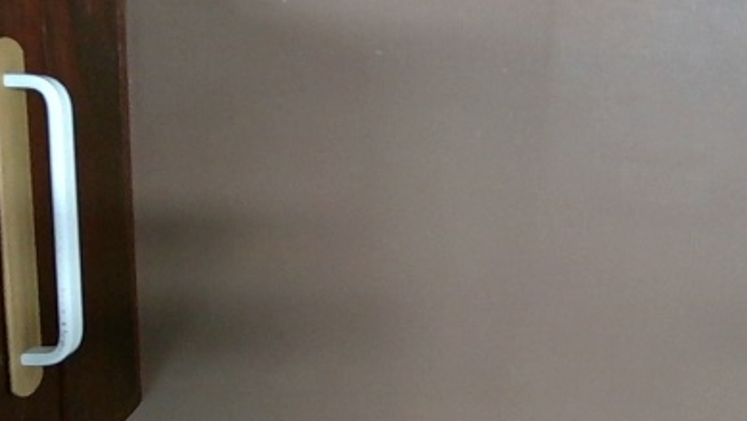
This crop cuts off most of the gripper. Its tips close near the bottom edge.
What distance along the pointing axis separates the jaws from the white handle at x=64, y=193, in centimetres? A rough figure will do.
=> roughly 27 centimetres
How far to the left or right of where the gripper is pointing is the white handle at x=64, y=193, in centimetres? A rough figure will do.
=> 21 centimetres left
